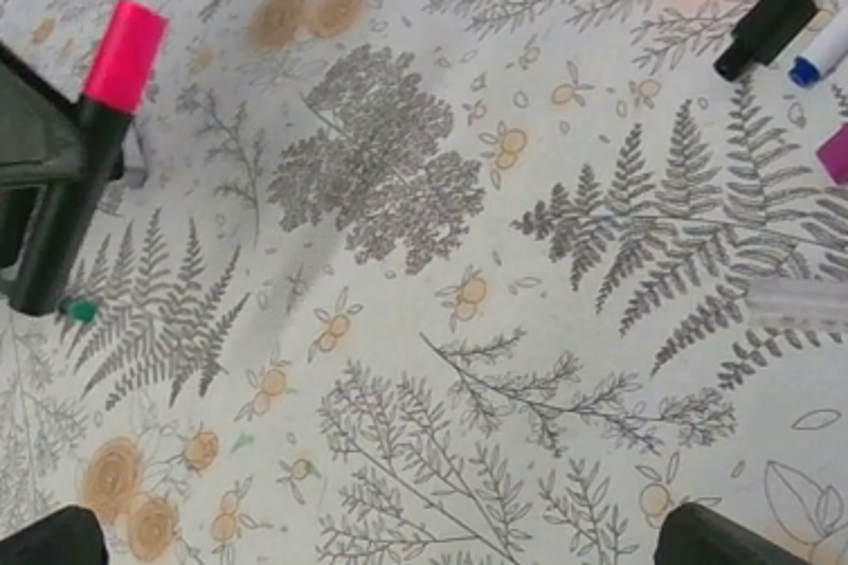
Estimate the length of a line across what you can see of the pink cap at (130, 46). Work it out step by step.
True size ~ 3.2 cm
Opposite edges: (108, 104), (146, 7)
Apparent size = sqrt((146 - 108)**2 + (104 - 7)**2) = 104 px
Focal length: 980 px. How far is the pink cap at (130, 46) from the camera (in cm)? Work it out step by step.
Distance = focal length * true size / apparent size = 980 * 3.2 / 104 = 30.2 cm
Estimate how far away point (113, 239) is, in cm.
50.0
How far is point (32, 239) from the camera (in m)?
0.309
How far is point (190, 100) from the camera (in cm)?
50.0
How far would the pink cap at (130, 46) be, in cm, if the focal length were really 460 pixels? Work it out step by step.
Distance = focal length * true size / apparent size = 460 * 3.2 / 104 = 14.2 cm
